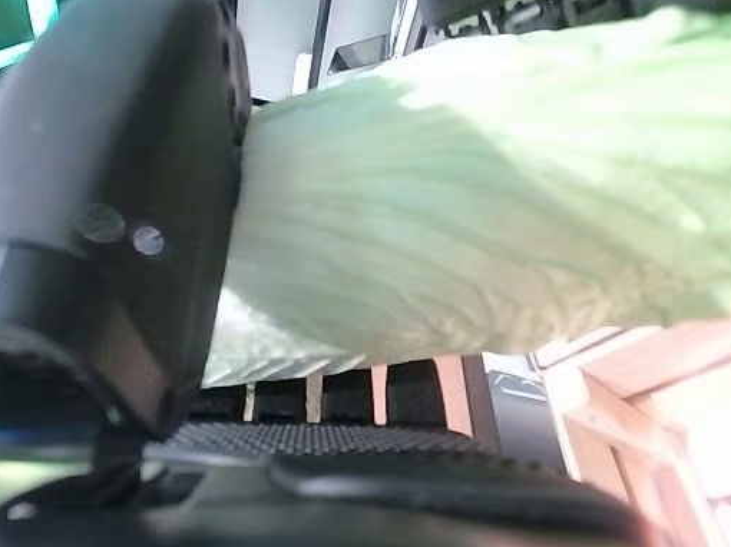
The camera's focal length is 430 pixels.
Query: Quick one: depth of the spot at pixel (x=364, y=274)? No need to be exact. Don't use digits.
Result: Nine centimetres
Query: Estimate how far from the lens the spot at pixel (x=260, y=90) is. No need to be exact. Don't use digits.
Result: Two hundred two centimetres
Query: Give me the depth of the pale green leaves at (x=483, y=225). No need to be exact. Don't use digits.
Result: Nine centimetres
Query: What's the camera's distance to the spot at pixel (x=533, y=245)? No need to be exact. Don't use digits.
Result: Nine centimetres
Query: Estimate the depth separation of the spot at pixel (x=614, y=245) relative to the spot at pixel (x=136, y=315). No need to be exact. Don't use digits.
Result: Four centimetres
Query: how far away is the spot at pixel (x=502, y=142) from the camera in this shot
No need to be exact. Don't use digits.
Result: Nine centimetres
